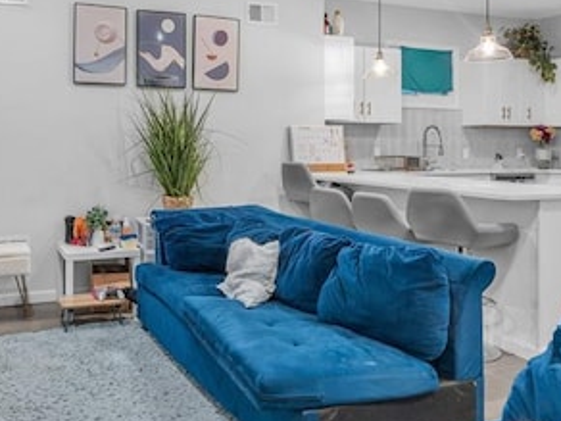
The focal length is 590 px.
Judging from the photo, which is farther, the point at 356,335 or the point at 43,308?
the point at 43,308

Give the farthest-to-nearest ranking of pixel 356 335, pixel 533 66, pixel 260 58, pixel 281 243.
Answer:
pixel 533 66 > pixel 260 58 > pixel 281 243 > pixel 356 335

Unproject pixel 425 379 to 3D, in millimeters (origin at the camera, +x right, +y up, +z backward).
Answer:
(489, -577, -2252)

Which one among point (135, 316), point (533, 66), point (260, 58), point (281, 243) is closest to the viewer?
point (281, 243)

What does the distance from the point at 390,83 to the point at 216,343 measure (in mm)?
4361

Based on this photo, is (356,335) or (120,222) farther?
(120,222)

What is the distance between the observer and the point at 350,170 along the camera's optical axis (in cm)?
565

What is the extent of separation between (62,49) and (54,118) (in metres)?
0.53

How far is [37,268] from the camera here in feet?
14.0

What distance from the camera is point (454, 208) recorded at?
11.1 feet

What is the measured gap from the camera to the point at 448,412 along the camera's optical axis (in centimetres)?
230

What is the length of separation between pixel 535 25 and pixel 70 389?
688 centimetres

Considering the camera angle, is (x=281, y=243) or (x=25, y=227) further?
(x=25, y=227)

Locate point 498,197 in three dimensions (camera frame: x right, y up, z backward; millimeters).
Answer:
(1169, 94, -3440)

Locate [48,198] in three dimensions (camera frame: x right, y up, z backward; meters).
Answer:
(-1.75, 0.08, -4.27)

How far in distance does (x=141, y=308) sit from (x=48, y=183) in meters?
1.31

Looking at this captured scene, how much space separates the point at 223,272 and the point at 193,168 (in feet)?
3.91

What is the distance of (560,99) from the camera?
23.3ft

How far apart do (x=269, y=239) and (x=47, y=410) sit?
4.47ft

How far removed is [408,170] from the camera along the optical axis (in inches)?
255

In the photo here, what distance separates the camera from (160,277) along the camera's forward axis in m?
3.35

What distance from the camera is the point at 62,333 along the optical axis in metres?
3.64

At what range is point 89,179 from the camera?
14.4 ft
